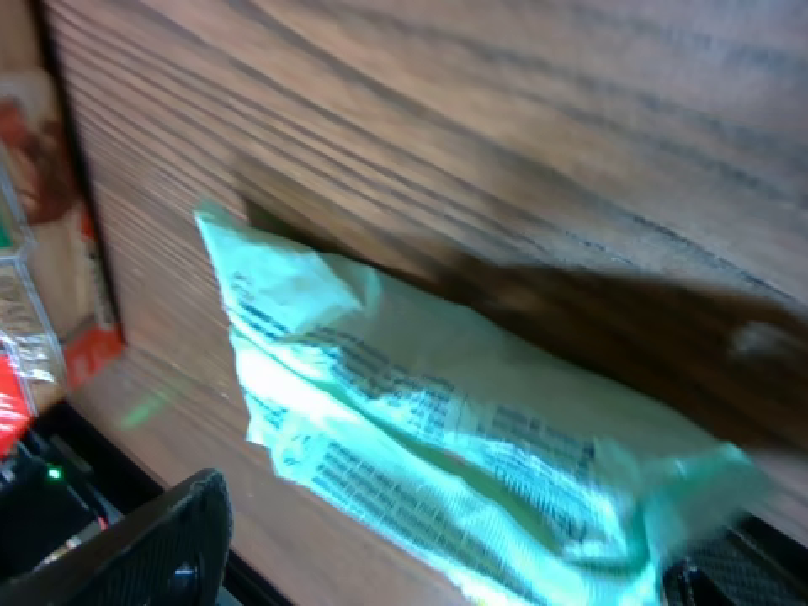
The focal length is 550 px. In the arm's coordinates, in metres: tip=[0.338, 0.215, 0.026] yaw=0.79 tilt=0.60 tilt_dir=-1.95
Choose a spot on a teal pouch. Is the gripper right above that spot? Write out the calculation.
Teal pouch: at (520, 470)
Going straight down, the gripper lands at: (447, 489)
Error right in the image ≈ 0.011 m
Error up in the image ≈ 0.008 m
Image right, in the arm's axes = (cos(yaw), sin(yaw)) = (cos(0.79), sin(0.79)) = (0.704, 0.710)
Image up, in the arm's axes = (-sin(yaw), cos(yaw)) = (-0.710, 0.704)
Move = error right × image right + error up × image up = 0.011 × (0.704, 0.710) + 0.008 × (-0.710, 0.704) = (0.002, 0.013) m
New position = tip + move = (0.338, 0.215) + (0.002, 0.013) = (0.340, 0.228) m
Distance to move = √(0.002² + 0.013²) = 0.013 m
Lined up (within 0.02 m)? 0.013 < 0.02, so yes
